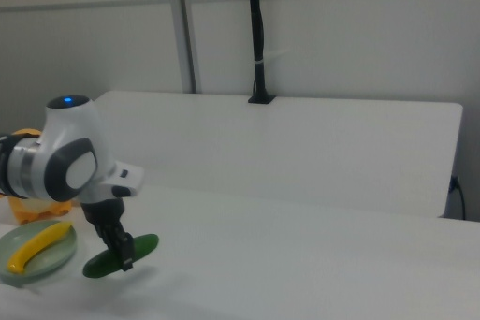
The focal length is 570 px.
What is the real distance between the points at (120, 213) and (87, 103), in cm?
21.6
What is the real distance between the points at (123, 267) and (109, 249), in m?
0.05
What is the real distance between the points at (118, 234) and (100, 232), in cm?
6.6
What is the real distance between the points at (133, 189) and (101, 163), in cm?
6.8
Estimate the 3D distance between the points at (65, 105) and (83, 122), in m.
0.04
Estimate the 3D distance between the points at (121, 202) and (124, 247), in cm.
8.0
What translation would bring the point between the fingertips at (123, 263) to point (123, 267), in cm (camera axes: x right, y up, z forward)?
0.5, -0.4, -3.3
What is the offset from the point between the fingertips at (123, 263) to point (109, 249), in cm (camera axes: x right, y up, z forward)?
-2.5, 2.8, -0.2
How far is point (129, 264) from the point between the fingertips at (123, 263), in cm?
4.2
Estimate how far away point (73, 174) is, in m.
0.86
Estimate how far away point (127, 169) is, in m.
0.98
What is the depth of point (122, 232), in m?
1.02
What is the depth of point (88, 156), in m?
0.88
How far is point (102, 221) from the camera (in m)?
1.00
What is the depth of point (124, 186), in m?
0.95
